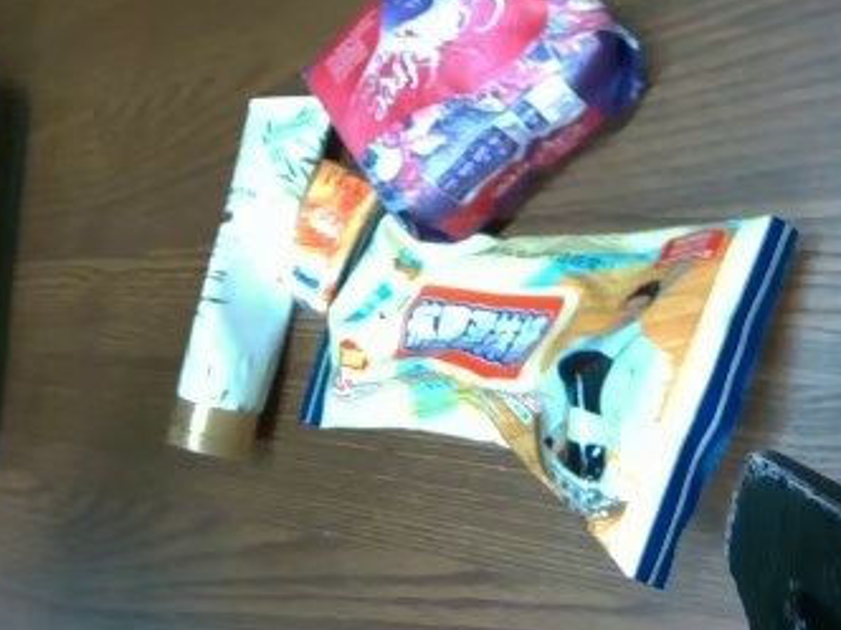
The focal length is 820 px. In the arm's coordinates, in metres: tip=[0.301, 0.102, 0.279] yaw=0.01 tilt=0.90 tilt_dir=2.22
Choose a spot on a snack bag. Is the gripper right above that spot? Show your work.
Snack bag: at (558, 347)
Going straight down, the gripper lands at: (775, 435)
Error right in the picture ≈ -0.059 m
Error up in the picture ≈ 0.032 m
Picture right, in the arm's axes = (cos(yaw), sin(yaw)) = (cos(0.01), sin(0.01)) = (1.000, 0.010)
Picture up, in the arm's axes = (-sin(yaw), cos(yaw)) = (-0.010, 1.000)
Move = error right × picture right + error up × picture up = -0.059 × (1.000, 0.010) + 0.032 × (-0.010, 1.000) = (-0.059, 0.031) m
Goal = tip + move = (0.301, 0.102) + (-0.059, 0.031) = (0.242, 0.133) m
Length of the move = √((-0.059)² + 0.031²) = 0.067 m
Lined up (within 0.02 m)? 0.067 ≥ 0.02, so no
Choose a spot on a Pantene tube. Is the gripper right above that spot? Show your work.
Pantene tube: at (244, 309)
Going straight down, the gripper lands at: (775, 435)
Error right in the picture ≈ -0.251 m
Error up in the picture ≈ 0.062 m
Picture right, in the arm's axes = (cos(yaw), sin(yaw)) = (cos(0.01), sin(0.01)) = (1.000, 0.010)
Picture up, in the arm's axes = (-sin(yaw), cos(yaw)) = (-0.010, 1.000)
Move = error right × picture right + error up × picture up = -0.251 × (1.000, 0.010) + 0.062 × (-0.010, 1.000) = (-0.252, 0.059) m
Goal = tip + move = (0.301, 0.102) + (-0.252, 0.059) = (0.049, 0.161) m
Length of the move = √((-0.252)² + 0.059²) = 0.259 m
Lined up (within 0.02 m)? 0.259 ≥ 0.02, so no
